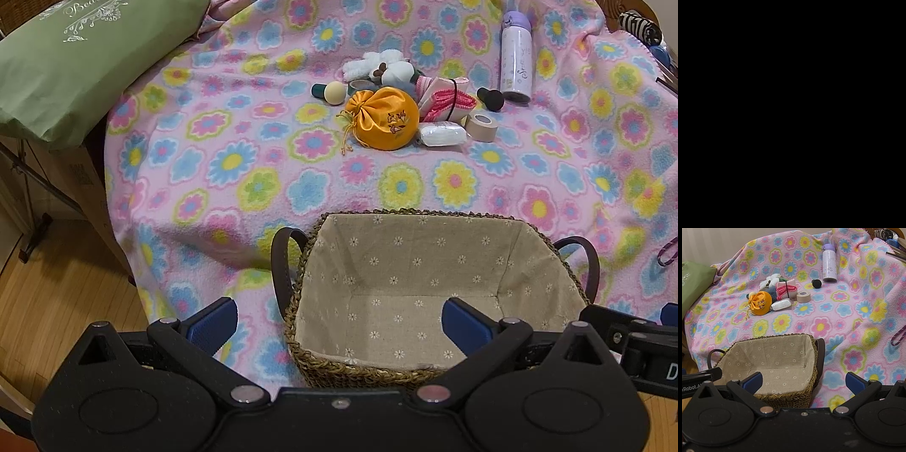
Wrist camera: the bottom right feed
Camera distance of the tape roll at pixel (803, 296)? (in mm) Around 406mm.
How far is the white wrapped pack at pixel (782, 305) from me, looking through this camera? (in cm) 39.2cm.
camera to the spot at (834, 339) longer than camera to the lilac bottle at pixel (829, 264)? no
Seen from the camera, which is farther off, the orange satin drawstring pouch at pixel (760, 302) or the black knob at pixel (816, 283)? It would be the black knob.
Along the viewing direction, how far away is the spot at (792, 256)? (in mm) Estimated at 506mm.
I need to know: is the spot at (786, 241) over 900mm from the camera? no
